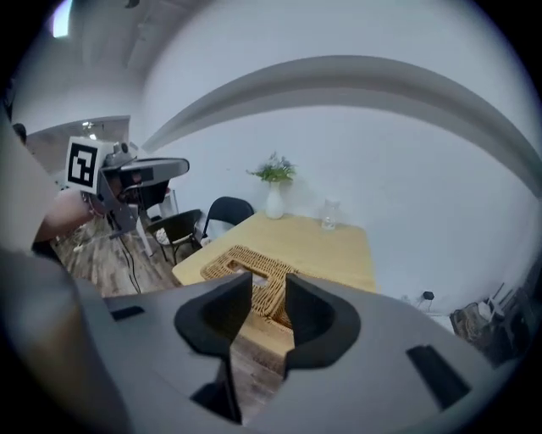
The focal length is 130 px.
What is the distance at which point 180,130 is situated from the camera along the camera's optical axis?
3.375 ft

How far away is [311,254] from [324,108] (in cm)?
65.3

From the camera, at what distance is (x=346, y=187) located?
22.01 inches

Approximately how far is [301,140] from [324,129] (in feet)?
0.406

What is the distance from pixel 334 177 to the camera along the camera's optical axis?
0.573 m

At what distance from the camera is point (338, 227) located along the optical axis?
1.939 feet

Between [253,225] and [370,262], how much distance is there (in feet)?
1.715

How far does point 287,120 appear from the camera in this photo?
1.892 ft

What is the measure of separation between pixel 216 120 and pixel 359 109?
914 millimetres

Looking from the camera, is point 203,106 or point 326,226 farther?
point 203,106

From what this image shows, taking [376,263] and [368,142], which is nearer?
[368,142]

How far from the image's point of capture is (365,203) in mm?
536

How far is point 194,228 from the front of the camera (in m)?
1.113

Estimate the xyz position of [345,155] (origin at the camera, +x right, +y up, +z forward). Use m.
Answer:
(0.343, 0.272, 0.513)

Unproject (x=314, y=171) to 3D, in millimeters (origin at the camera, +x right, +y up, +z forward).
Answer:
(220, 215, 609)

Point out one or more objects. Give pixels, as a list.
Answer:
- box (247, 263)

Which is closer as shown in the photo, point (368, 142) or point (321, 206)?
point (368, 142)

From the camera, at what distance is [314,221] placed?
657 millimetres
